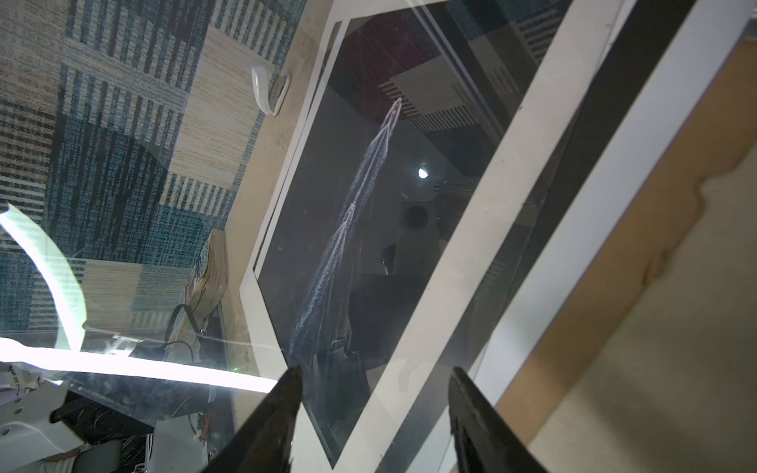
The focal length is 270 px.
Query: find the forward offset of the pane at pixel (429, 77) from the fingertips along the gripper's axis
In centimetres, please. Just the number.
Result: 15.0
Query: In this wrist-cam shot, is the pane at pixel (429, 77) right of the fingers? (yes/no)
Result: yes
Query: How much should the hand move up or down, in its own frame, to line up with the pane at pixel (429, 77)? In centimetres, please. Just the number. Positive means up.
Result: 9.5
